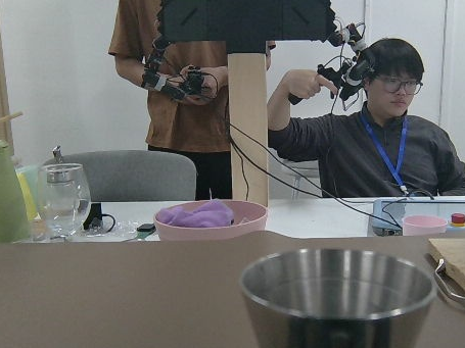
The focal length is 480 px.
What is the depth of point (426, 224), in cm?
83.3
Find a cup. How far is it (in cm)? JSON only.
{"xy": [415, 224], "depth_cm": 83.7}
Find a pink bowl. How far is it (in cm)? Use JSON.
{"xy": [246, 210], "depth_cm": 89.6}
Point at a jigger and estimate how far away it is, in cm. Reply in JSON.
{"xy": [365, 335], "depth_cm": 15.1}
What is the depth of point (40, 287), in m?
0.505
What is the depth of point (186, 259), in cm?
57.9
